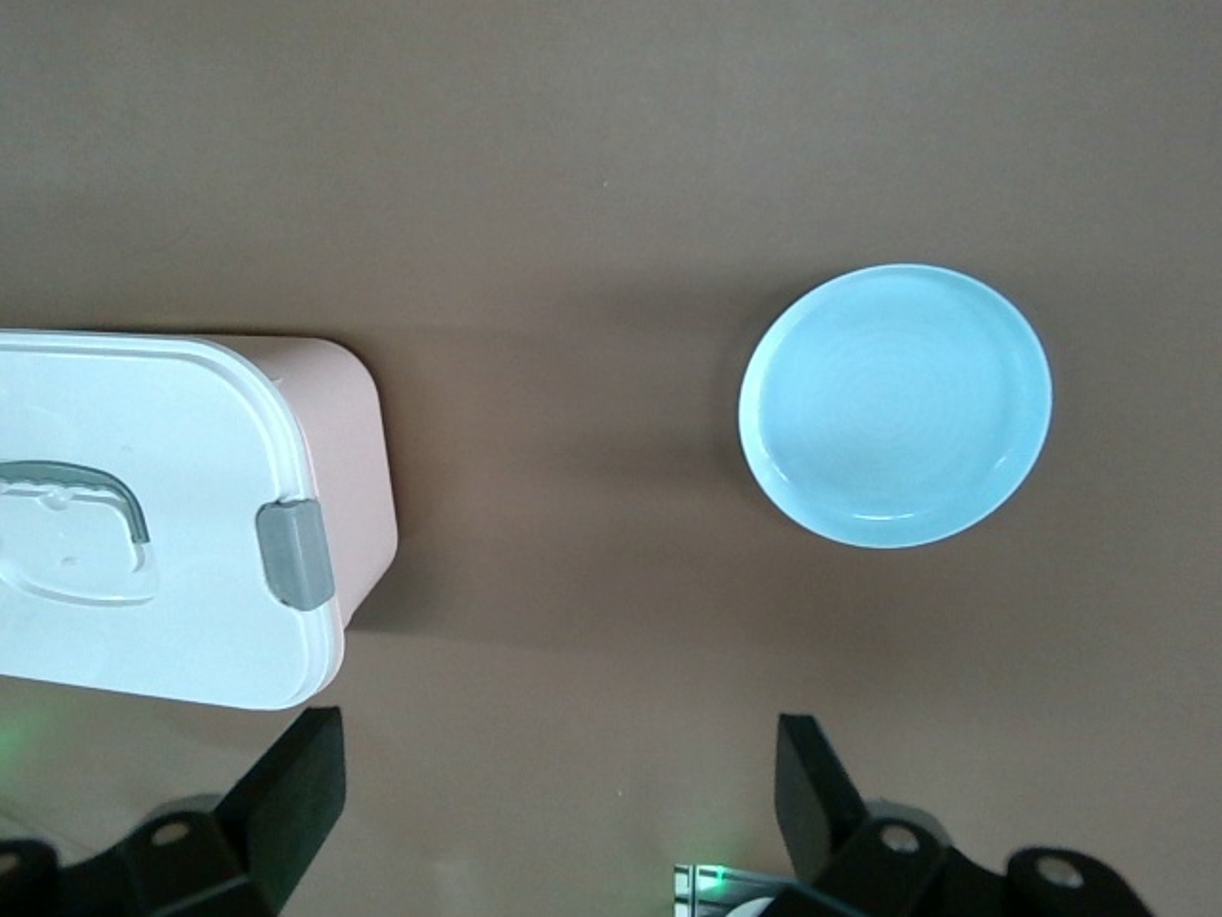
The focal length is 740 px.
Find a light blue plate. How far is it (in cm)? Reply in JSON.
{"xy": [898, 400], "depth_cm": 46.8}
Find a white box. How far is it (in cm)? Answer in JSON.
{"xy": [197, 507], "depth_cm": 41.8}
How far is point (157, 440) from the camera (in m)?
0.408
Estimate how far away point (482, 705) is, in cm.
63.6
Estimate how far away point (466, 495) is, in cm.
56.3
